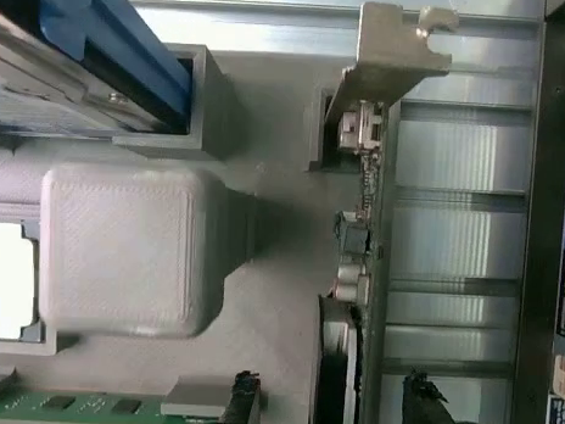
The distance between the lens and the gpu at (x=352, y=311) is 14.8 centimetres.
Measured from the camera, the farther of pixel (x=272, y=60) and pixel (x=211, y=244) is pixel (x=272, y=60).
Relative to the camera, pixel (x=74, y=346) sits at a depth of 22.0 centimetres.
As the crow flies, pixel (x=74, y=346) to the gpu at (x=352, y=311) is 14.0 centimetres.
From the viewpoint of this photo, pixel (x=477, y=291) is 21.8 centimetres away.
